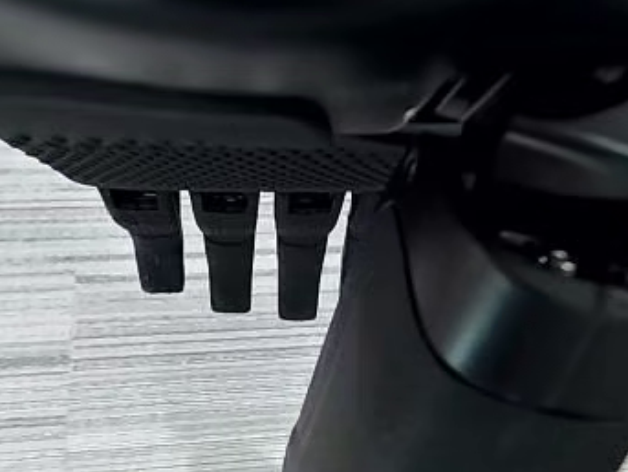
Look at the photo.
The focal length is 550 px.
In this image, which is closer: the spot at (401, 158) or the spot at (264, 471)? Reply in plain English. Pretty sure it's the spot at (401, 158).
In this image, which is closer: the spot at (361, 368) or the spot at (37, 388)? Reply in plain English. Pretty sure it's the spot at (361, 368).
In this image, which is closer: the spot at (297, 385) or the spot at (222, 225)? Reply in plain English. Pretty sure it's the spot at (222, 225).
